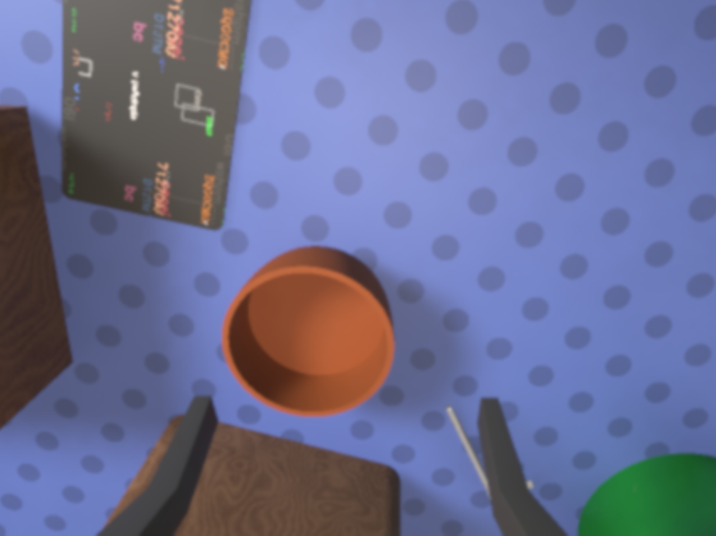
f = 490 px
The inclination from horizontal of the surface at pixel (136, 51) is 0 degrees.
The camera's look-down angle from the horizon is 66 degrees.
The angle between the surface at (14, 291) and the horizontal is 90 degrees.
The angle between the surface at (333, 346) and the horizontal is 0 degrees.
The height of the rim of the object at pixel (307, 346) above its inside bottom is 18mm.
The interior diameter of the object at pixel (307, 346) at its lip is 50mm.
